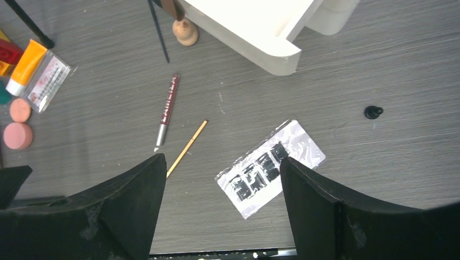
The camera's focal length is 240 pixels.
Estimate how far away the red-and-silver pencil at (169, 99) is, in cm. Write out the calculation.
Actual span ≈ 13.3 cm
Edge pixels: (158, 145), (176, 73)
Span in the image = sqrt((176 - 158)^2 + (145 - 73)^2) = 74 px
Distance = focal length * actual span / span in the image = 240 * 13.3 / 74 = 43.1 cm
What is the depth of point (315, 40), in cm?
38.2
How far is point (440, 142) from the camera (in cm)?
34.5
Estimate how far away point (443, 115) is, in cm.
34.4
